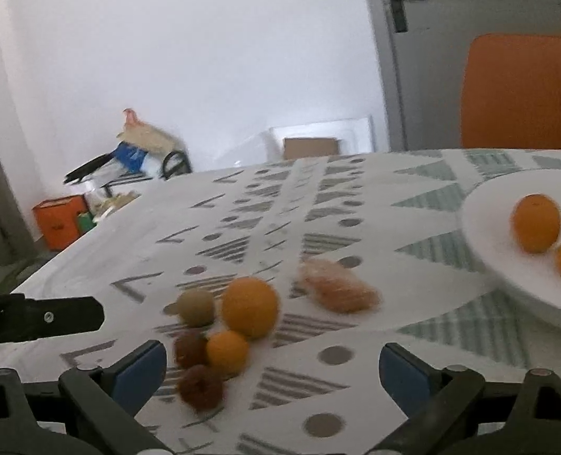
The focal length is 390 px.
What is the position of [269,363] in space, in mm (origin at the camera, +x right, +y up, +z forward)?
(-6, -77, 214)

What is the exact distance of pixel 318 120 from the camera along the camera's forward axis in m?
1.703

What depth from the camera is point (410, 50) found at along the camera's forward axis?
143.8 cm

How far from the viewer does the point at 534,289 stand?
20.7 centimetres

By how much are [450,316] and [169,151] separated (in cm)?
178.9

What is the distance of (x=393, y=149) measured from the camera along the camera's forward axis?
5.413ft

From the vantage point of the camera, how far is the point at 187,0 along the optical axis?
62.41 inches

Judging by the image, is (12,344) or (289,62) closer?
(12,344)

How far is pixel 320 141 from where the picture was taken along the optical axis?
1.699m

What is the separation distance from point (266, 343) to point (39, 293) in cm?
25.9

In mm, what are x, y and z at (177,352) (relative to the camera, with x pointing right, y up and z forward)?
(-59, -71, 209)

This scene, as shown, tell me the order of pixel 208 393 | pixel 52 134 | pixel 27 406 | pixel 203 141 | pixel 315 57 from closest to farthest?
pixel 27 406
pixel 208 393
pixel 315 57
pixel 203 141
pixel 52 134

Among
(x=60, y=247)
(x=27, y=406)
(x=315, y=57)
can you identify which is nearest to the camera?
(x=27, y=406)

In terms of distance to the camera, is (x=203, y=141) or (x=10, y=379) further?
(x=203, y=141)

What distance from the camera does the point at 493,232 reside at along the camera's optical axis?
246mm

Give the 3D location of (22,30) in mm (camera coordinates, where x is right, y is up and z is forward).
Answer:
(-1608, 1282, 1859)

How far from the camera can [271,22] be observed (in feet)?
5.090

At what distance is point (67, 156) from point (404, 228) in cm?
241.1

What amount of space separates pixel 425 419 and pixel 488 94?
0.690 metres

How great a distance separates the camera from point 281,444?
16.2 cm

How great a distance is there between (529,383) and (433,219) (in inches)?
10.00

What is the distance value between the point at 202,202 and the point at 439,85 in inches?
54.10
